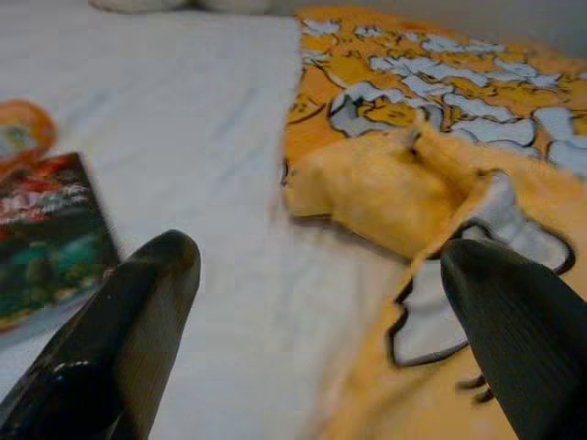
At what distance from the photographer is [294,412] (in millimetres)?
215

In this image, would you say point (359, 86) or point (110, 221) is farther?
point (359, 86)

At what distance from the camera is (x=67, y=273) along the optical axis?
25.9 centimetres

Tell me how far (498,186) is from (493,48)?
0.915m

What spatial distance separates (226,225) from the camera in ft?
1.083

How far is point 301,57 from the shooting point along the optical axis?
0.774m

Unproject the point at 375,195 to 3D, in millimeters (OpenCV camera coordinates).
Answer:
(66, -17, 300)

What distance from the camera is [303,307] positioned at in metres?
0.268

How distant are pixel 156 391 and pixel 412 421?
0.173 meters

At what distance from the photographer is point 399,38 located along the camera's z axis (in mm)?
940

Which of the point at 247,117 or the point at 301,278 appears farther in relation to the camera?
the point at 247,117

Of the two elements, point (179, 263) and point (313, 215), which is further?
point (313, 215)

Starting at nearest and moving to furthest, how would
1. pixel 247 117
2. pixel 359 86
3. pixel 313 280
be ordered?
pixel 313 280 → pixel 247 117 → pixel 359 86

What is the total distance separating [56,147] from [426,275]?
0.398 metres

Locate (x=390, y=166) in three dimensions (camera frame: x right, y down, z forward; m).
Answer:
(0.082, -0.043, 0.316)

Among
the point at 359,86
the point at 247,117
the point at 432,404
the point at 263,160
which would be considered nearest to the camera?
the point at 432,404

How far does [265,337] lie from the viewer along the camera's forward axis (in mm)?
248

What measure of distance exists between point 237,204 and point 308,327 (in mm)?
147

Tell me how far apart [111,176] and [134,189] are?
1.29 inches

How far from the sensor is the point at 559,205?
0.912 ft

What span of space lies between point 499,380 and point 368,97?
0.544 m

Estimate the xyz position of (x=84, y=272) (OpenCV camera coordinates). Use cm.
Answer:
(-14.4, 3.9, 25.9)

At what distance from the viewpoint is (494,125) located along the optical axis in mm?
540
